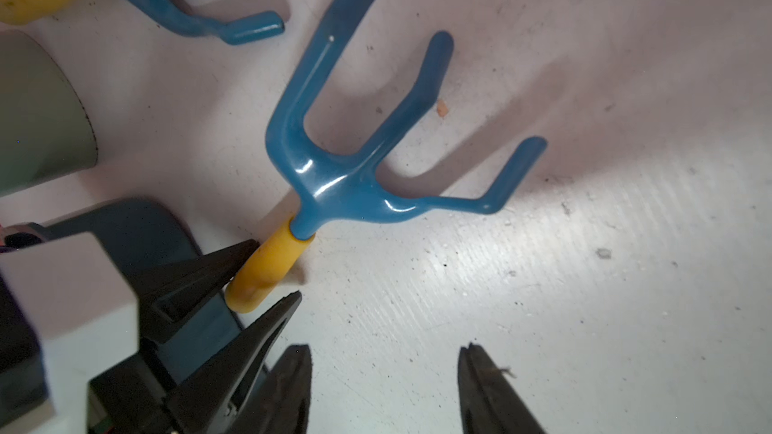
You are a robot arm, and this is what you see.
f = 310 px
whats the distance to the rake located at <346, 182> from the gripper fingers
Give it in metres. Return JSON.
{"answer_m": 0.066}

